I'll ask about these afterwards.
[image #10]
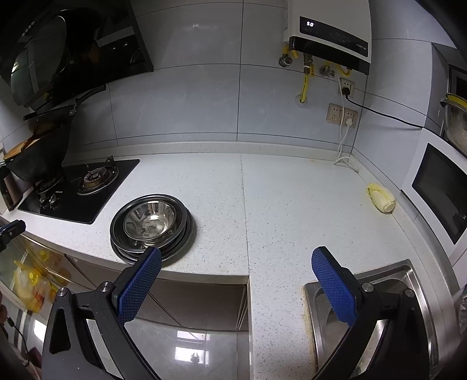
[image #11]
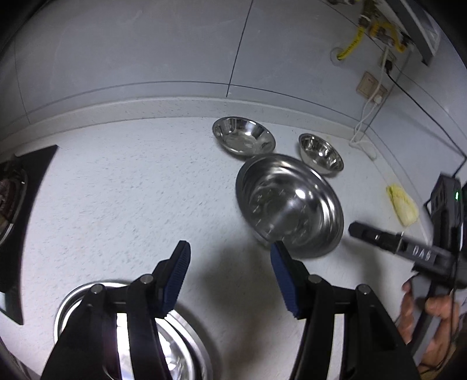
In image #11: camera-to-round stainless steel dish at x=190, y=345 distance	0.146 metres
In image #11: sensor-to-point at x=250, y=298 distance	0.197 metres
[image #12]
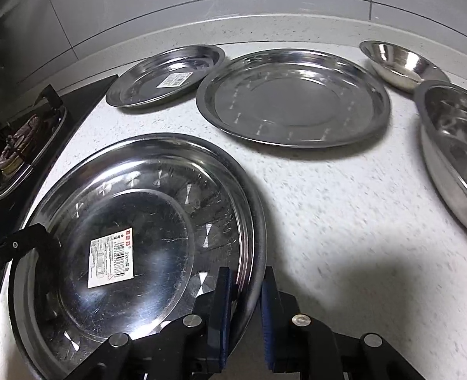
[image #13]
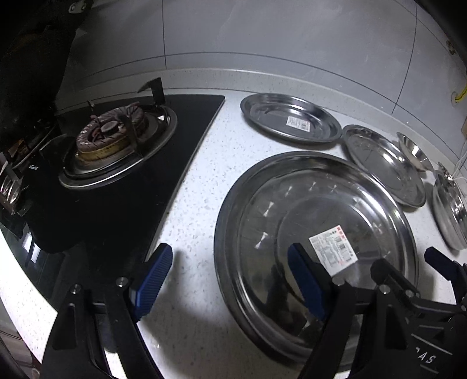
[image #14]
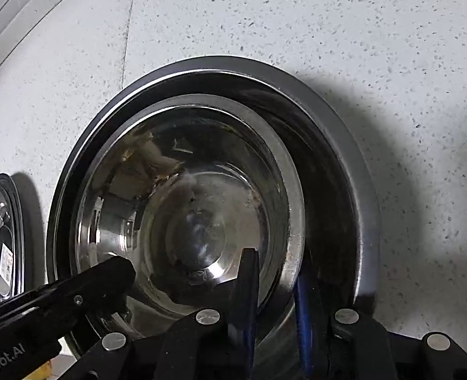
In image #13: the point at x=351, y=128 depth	0.239 metres
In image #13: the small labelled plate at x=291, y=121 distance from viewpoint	0.251 metres
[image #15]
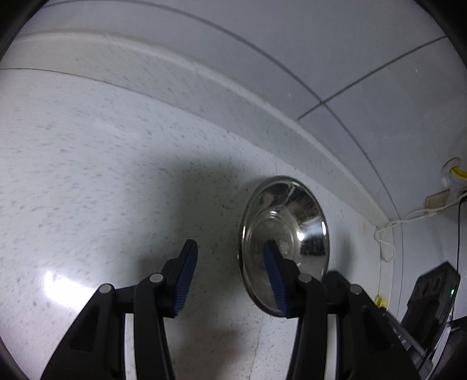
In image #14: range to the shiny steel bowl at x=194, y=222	0.171 metres
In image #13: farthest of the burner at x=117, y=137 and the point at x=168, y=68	the point at x=168, y=68
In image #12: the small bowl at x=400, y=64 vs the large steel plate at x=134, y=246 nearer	the large steel plate
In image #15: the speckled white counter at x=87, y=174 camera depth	0.100 metres
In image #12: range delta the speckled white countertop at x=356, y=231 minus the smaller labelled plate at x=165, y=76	-0.176 metres
